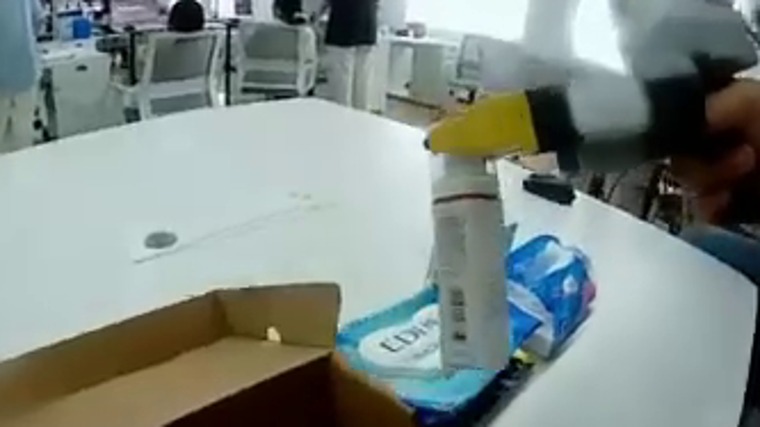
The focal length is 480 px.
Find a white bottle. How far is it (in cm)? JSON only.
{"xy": [464, 195], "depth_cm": 20.9}
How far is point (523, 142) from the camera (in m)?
0.183
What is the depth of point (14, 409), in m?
0.287
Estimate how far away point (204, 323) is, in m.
0.379
